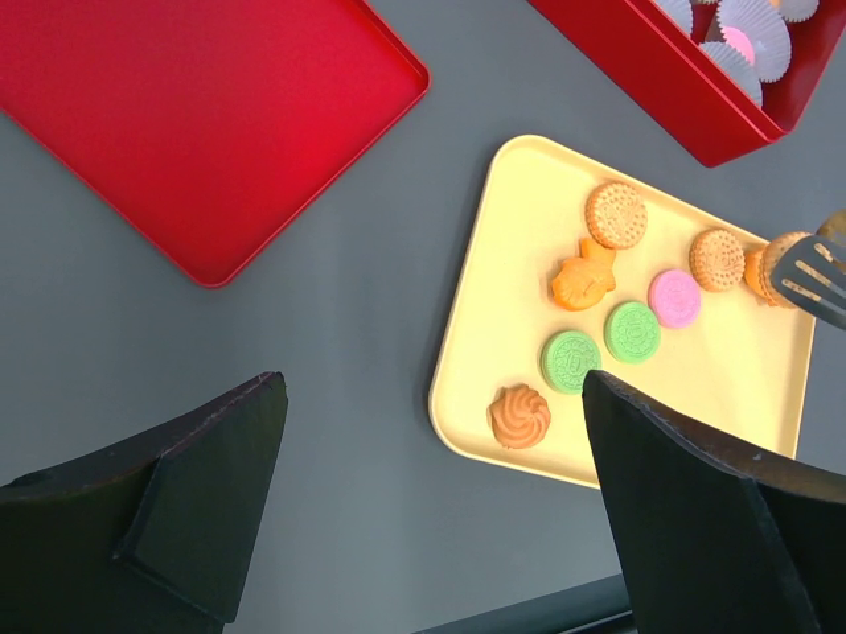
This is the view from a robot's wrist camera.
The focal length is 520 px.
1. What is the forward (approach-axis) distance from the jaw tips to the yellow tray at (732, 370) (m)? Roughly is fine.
~0.15 m
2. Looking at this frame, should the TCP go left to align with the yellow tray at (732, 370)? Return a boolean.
false
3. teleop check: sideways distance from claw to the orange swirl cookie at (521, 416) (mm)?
right: 57 mm
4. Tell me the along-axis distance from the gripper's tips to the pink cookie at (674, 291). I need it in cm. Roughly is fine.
~18 cm
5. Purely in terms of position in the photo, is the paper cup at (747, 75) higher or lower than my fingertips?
higher
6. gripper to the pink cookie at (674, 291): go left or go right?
right
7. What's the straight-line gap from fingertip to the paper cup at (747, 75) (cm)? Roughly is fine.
~40 cm
